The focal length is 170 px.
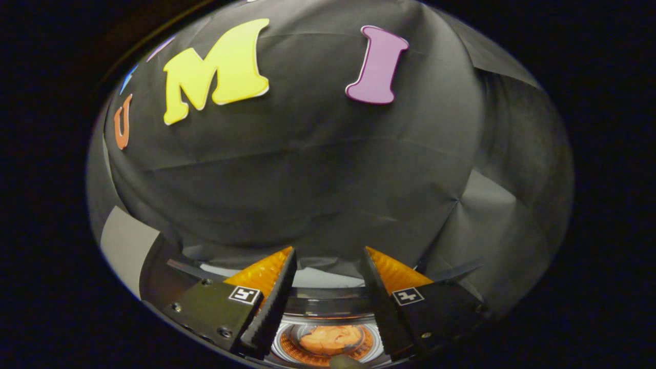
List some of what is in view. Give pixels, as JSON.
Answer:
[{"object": "pale grey panel", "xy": [123, 246]}, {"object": "washing machine", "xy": [328, 307]}]

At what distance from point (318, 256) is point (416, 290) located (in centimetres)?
87.9

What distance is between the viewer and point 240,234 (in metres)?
0.660

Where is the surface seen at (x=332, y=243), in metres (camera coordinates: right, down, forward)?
(-0.002, 0.315, 0.757)

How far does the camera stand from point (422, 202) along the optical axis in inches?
20.38

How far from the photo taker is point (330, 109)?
1.227ft

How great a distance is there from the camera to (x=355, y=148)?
468mm

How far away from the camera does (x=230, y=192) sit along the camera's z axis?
491mm

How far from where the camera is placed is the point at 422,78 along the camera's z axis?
30.2cm

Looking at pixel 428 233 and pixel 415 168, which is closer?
pixel 415 168

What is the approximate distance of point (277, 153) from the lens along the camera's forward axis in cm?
43.2

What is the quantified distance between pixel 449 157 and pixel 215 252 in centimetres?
128.4

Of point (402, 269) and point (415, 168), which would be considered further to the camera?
point (415, 168)

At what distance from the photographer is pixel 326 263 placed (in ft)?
2.877

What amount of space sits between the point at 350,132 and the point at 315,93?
6.20 inches

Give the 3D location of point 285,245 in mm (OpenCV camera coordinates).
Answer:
(-234, 339, 751)

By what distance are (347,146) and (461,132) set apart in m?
0.353

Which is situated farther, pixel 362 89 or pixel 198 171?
pixel 198 171
